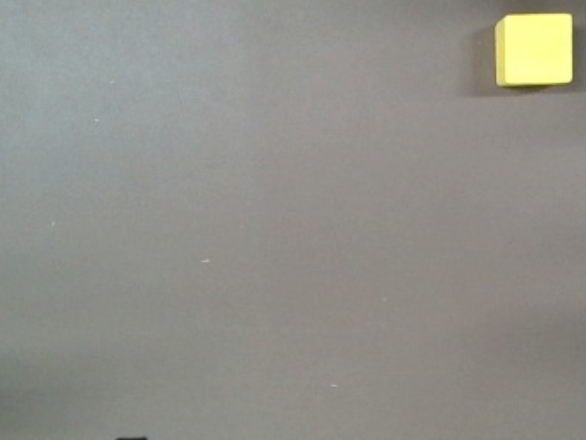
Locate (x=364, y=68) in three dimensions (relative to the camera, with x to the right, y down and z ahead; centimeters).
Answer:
(5.8, -12.2, 53.4)

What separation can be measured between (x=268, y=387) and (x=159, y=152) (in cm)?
21.9

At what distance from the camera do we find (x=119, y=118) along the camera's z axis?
0.57 meters

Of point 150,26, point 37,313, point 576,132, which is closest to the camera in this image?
point 576,132

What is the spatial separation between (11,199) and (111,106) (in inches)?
4.64

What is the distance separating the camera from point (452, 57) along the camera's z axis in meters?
0.52

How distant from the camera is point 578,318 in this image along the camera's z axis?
1.762ft

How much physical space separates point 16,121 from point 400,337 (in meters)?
0.36

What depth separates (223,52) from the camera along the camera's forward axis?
55.0 cm

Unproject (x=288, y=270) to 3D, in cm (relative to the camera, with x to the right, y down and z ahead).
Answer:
(-0.2, 4.2, 57.0)

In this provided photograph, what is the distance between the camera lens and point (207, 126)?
0.56 metres

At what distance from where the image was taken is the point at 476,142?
1.734 feet

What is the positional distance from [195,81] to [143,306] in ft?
0.64

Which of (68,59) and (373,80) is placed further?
(68,59)

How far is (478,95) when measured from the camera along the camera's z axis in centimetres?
52.3

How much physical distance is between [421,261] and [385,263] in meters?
0.03

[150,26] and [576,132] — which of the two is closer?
[576,132]

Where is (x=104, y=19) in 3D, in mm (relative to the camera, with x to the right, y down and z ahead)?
(-149, -161, 561)

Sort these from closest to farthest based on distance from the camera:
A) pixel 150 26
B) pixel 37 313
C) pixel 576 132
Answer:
pixel 576 132 < pixel 150 26 < pixel 37 313

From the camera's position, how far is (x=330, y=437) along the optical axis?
588 mm

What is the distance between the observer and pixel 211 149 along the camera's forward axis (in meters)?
0.56

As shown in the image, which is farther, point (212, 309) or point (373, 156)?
point (212, 309)
